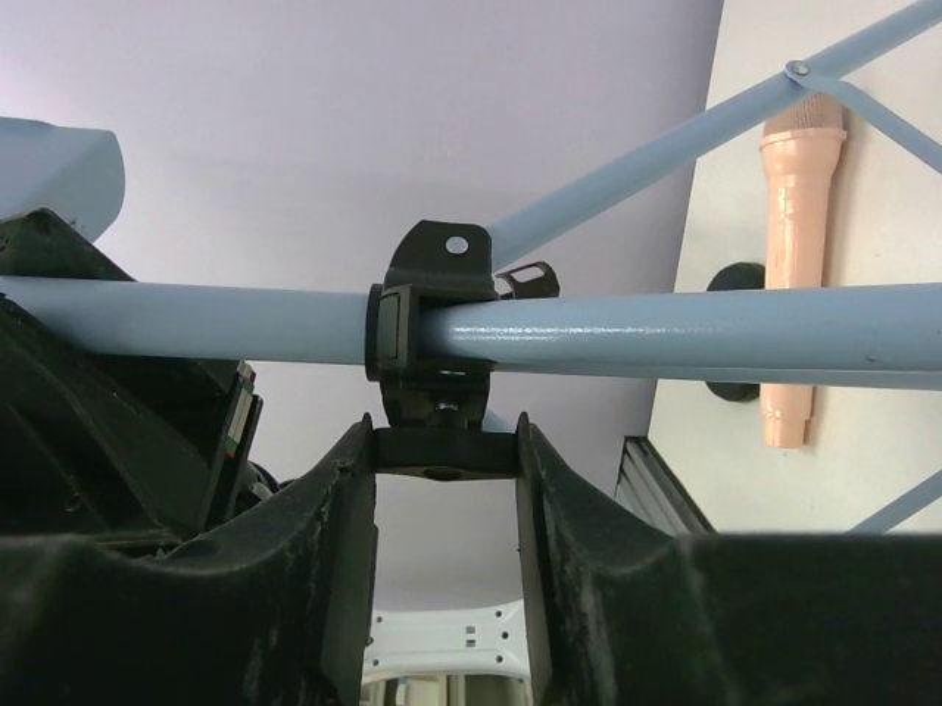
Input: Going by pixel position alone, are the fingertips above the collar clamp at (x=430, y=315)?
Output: no
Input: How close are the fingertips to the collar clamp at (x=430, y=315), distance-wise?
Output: 3.6 centimetres
